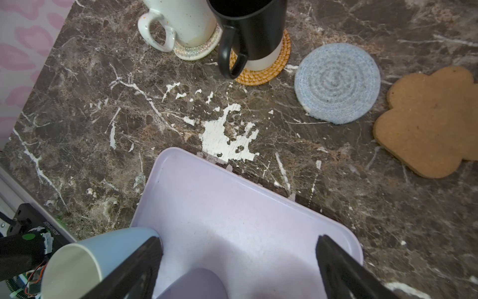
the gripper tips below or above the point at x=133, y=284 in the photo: above
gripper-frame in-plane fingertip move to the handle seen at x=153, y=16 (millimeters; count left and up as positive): [104, 133]
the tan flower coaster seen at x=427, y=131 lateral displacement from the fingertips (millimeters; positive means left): -226
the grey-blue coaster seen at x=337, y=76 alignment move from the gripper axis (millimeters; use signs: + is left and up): [-140, 67]
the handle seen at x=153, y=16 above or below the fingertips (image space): above
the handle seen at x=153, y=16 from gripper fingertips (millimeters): 264
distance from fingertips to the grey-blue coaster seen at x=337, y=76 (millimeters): 241
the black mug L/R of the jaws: right
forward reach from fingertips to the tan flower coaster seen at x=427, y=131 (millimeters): 121
